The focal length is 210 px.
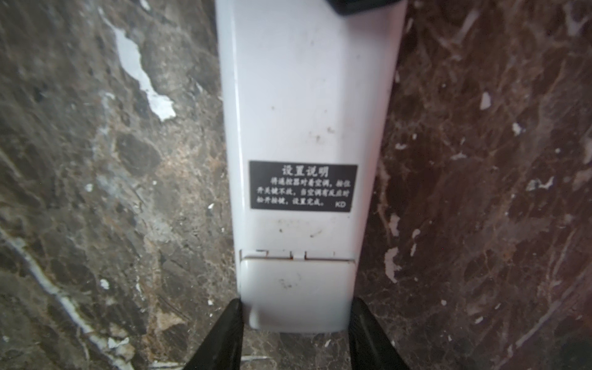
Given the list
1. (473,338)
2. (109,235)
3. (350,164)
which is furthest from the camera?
(473,338)

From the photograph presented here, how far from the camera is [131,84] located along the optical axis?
78 millimetres

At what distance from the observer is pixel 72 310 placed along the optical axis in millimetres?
110

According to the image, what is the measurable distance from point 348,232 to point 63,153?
0.12 m

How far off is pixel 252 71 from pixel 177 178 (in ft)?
0.18

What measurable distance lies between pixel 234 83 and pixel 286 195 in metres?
0.04

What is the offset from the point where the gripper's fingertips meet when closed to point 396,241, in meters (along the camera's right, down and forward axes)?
(0.053, -0.027, 0.011)

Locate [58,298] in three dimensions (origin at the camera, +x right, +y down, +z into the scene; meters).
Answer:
(-0.122, 0.051, 0.107)

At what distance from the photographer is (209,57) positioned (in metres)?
0.08

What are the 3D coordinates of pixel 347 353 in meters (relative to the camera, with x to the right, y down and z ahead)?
(0.034, 0.094, 0.129)

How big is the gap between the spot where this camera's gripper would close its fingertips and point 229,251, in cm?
3.9

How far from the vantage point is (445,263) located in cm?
11.1

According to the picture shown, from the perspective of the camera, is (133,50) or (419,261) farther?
(419,261)

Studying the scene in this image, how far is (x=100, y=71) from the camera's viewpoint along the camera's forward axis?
7.6 centimetres

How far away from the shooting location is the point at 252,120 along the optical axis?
65mm

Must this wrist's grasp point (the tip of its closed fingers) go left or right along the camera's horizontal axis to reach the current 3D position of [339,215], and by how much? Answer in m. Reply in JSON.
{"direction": "right", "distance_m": 0.018}

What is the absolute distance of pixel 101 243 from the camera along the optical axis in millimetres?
98

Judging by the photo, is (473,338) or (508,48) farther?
(473,338)

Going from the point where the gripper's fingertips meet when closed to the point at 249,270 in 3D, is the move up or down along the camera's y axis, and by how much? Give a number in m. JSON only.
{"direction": "up", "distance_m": 0.021}

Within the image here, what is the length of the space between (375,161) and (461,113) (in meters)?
0.05

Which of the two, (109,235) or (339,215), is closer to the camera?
(339,215)

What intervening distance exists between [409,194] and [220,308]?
0.11 metres

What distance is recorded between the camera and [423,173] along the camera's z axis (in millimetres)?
94

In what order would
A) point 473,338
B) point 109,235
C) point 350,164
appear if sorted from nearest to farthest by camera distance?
point 350,164
point 109,235
point 473,338

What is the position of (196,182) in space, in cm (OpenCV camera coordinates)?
(-4.2, -0.4, 9.1)

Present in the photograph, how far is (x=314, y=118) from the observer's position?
0.07m
